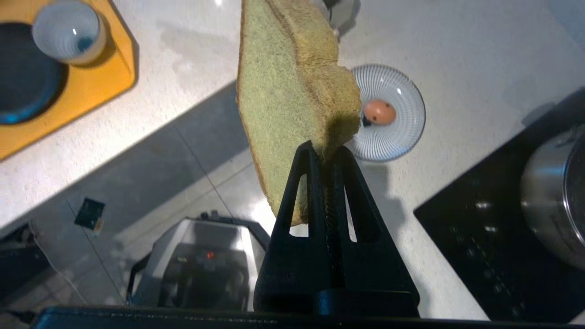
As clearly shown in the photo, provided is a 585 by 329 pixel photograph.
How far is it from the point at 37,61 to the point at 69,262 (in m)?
1.123

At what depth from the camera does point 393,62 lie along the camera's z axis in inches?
22.86

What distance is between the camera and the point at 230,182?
53.81 inches

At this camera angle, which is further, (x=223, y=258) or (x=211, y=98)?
(x=223, y=258)

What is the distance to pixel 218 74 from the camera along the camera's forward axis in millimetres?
573

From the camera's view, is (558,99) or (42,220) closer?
(558,99)

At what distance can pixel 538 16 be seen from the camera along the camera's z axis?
1.972 ft

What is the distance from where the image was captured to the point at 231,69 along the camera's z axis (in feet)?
1.877

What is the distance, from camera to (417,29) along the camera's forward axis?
0.591m

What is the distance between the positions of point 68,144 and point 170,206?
84.7 cm

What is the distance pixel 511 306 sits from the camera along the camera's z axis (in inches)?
20.41

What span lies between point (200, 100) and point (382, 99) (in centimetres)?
33.9

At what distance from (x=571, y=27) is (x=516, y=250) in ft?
1.517

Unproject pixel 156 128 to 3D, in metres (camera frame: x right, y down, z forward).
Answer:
(-0.259, -0.070, 0.557)

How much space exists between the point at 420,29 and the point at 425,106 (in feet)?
0.523

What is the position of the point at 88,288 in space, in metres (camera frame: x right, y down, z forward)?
(-0.914, 0.546, 1.305)

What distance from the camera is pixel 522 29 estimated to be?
0.596 metres

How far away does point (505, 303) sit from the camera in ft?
1.703

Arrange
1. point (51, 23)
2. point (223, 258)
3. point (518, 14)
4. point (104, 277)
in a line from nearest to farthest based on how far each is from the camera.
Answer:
point (51, 23), point (518, 14), point (223, 258), point (104, 277)

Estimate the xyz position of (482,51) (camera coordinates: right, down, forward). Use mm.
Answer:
(377, -229, 588)

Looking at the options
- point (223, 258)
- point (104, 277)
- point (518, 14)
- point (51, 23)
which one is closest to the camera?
point (51, 23)

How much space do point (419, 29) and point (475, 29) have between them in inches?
4.53

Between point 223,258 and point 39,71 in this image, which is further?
point 223,258
